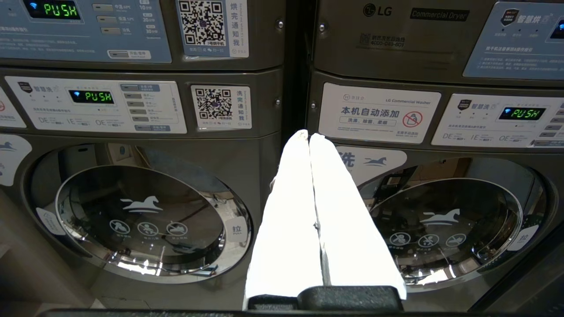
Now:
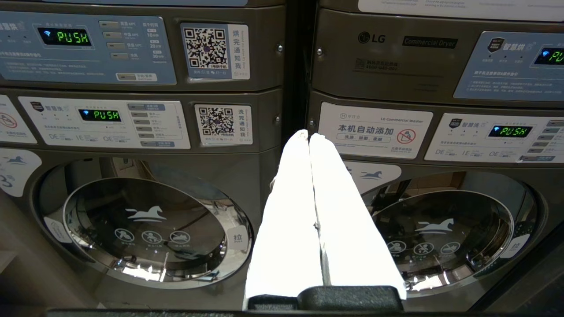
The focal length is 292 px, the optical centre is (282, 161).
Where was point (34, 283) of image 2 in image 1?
[28, 278]
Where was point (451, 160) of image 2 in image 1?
[459, 146]
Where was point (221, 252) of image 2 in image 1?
[219, 244]
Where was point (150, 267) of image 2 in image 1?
[146, 260]
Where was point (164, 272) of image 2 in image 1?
[160, 266]
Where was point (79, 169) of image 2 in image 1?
[73, 156]
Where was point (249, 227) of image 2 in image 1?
[248, 219]
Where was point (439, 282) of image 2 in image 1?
[444, 276]
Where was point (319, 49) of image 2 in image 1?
[321, 25]
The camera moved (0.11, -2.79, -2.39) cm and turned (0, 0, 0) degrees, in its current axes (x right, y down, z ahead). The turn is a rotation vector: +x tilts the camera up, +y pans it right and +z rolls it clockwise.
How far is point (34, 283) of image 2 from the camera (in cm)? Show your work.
Same point in image 1: (28, 278)
Lens distortion: small
Corrected for the turn = (28, 278) rotated by (0, 0, 0) degrees = (28, 278)
Disparity in x = 28 - 34 = -6 px, too small to triangulate
Depth ≈ 102.4 cm
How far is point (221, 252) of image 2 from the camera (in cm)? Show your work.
Same point in image 1: (219, 244)
Lens distortion: small
Corrected for the turn = (219, 244) rotated by (0, 0, 0) degrees = (219, 244)
Disparity in y = 244 - 252 = -8 px, too small to triangulate
Depth ≈ 81.9 cm
